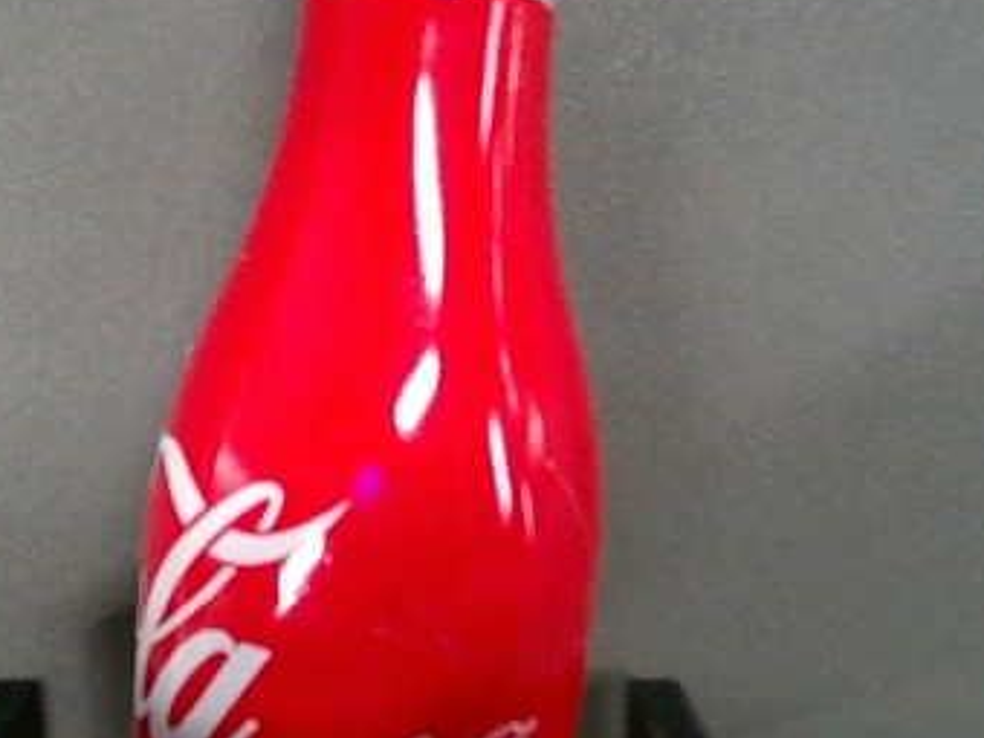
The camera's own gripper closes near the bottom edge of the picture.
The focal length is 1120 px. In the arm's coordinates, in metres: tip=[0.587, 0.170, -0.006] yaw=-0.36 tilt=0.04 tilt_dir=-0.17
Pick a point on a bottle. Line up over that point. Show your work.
Bottle: pixel (380, 505)
Spot straight below the gripper: (322, 711)
Offset right in the picture ≈ 0.008 m
Offset up in the picture ≈ 0.042 m
Picture right, in the arm's axes = (cos(yaw), sin(yaw)) = (cos(-0.36), sin(-0.36)) = (0.936, -0.352)
Picture up, in the arm's axes = (-sin(yaw), cos(yaw)) = (0.352, 0.936)
Move = offset right × picture right + offset up × picture up = 0.008 × (0.936, -0.352) + 0.042 × (0.352, 0.936) = (0.022, 0.036) m
New position = tip + move = (0.587, 0.170) + (0.022, 0.036) = (0.609, 0.206) m
Length of the move = √(0.022² + 0.036²) = 0.042 m
Lined up before moving (within 0.02 m)? 0.042 ≥ 0.02, so no
